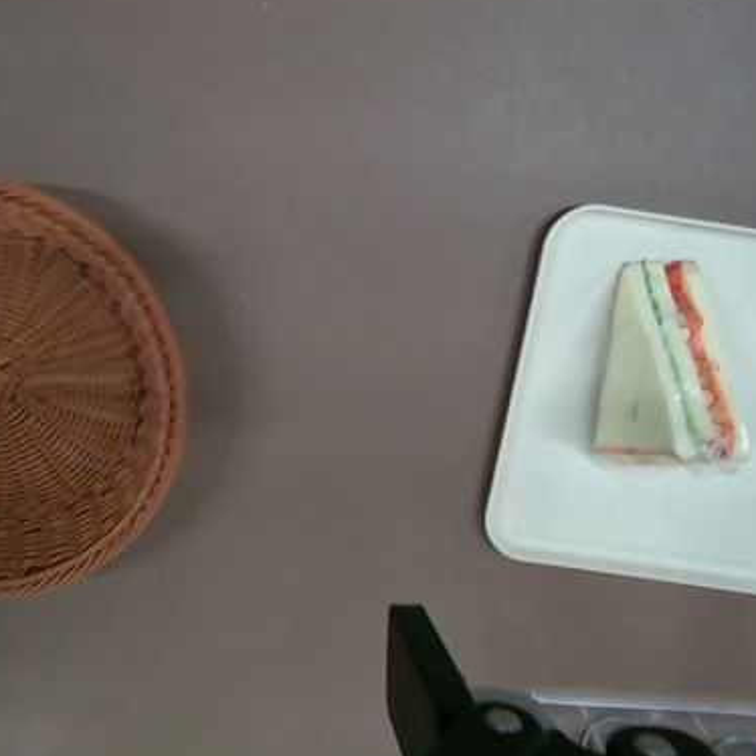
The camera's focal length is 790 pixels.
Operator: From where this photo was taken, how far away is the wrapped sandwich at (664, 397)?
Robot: Approximately 47.9 cm
